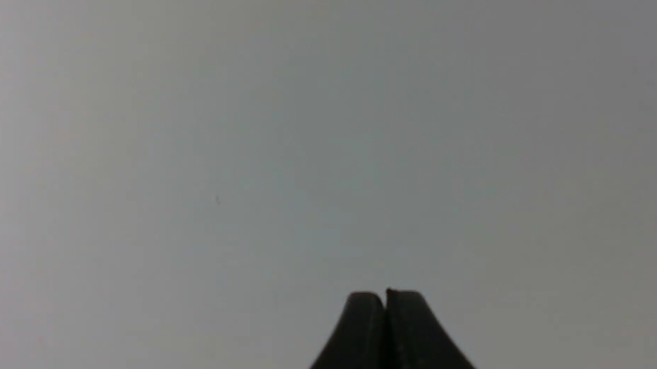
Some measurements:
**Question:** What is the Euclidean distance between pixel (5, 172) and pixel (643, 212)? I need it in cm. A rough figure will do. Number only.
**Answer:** 45

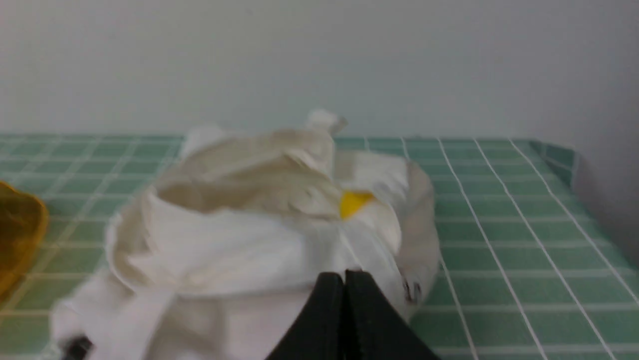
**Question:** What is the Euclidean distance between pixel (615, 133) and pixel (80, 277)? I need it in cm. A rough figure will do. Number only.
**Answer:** 66

